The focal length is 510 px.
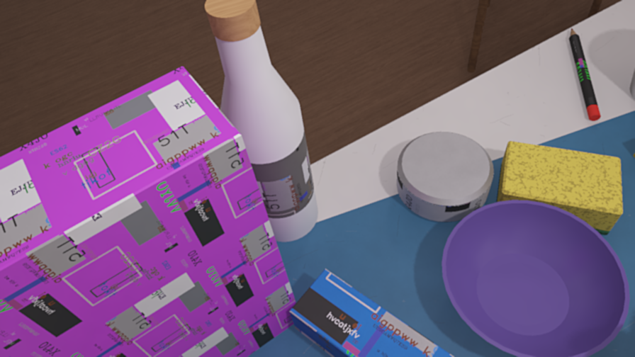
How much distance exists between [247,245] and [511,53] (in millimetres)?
1743

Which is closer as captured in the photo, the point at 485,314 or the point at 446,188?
the point at 485,314

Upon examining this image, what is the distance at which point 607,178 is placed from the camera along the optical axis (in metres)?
0.431

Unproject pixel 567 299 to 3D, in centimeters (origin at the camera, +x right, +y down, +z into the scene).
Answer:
(19.8, 9.6, 40.4)

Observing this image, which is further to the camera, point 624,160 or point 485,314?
point 624,160

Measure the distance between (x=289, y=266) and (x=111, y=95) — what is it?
1.657 meters

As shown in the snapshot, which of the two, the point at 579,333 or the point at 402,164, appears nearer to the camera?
the point at 579,333

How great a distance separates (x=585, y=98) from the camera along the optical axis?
1.730 ft

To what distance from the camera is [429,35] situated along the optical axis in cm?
191.1

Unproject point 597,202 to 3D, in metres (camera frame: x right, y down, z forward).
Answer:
(0.230, 0.020, 0.418)

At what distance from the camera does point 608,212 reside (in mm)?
414

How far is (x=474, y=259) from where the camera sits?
0.426m

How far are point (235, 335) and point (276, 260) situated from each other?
0.077 m

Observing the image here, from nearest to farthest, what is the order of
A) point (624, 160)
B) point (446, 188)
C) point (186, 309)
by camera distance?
point (186, 309), point (446, 188), point (624, 160)

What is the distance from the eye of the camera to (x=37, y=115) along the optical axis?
1856mm

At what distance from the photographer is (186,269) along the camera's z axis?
0.924ft

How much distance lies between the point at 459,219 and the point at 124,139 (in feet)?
1.019

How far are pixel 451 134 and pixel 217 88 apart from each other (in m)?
1.482

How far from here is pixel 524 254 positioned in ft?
1.413

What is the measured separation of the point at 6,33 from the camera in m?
2.192

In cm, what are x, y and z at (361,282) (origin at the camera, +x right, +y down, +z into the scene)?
(3.7, 8.9, 43.5)

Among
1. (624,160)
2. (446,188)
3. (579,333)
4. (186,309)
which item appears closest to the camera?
(186,309)

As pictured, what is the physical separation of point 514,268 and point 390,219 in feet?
0.369
